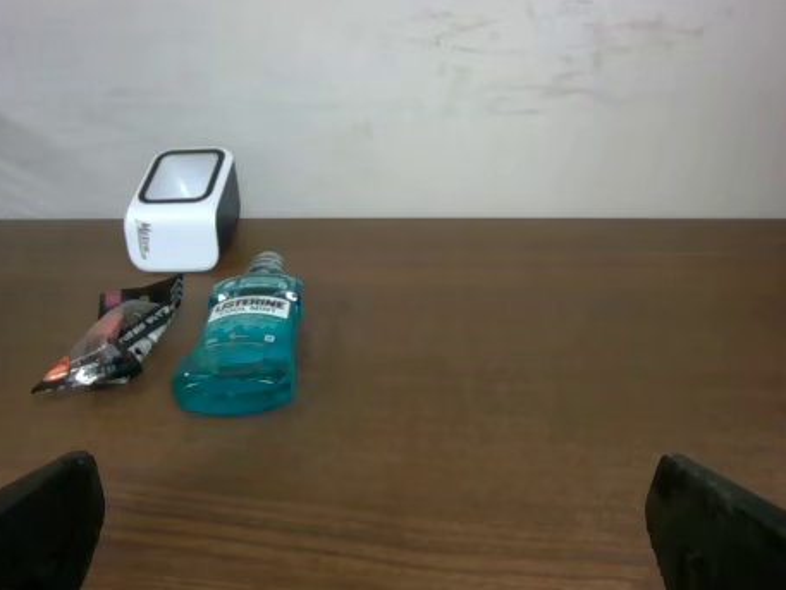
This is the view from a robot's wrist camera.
I want to know the distance between the gripper fingertips and the teal Listerine bottle at column 238, row 374.
(a) 65.5 centimetres (b) 42.1 centimetres (c) 27.1 centimetres
c
